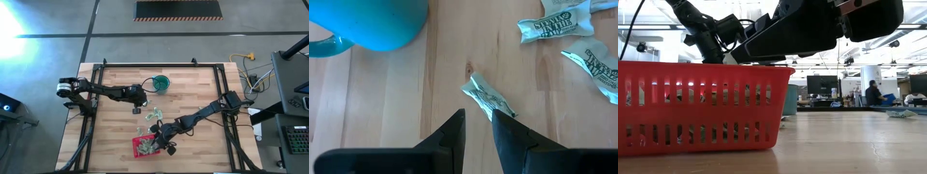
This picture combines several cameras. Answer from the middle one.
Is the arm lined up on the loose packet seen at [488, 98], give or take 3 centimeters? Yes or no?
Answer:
Yes
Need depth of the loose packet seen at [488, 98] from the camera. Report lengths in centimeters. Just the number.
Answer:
13.8
